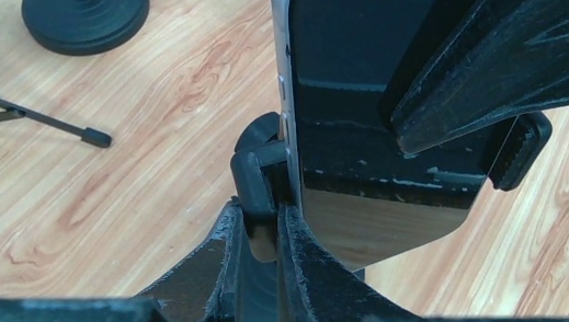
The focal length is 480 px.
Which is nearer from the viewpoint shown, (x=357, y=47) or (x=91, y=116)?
(x=357, y=47)

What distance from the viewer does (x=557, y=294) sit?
345 millimetres

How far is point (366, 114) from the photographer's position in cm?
12.4

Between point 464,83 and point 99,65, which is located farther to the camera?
point 99,65

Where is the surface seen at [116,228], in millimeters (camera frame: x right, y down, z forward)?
(-122, 49, 342)

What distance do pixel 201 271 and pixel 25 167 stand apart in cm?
32.4

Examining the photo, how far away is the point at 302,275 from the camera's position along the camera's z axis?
0.300 ft

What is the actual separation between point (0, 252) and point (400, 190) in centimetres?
29.9

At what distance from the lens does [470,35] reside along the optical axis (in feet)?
0.319

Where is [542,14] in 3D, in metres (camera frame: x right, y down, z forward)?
(0.047, -0.027, 0.088)

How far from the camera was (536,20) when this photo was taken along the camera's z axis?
0.089m

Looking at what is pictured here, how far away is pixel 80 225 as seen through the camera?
341 millimetres

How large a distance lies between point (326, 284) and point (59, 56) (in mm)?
396

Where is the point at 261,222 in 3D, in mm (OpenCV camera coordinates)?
(-6, 17, 130)

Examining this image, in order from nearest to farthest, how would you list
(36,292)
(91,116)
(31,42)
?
(36,292) < (91,116) < (31,42)

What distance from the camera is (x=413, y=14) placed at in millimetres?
97

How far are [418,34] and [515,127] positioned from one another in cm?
6.2

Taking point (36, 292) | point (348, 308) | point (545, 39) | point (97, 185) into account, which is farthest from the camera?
point (97, 185)

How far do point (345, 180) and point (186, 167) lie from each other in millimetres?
239

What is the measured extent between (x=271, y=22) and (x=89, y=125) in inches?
7.35

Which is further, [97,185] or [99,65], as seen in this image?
[99,65]

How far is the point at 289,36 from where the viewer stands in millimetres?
90

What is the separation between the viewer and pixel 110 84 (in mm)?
396
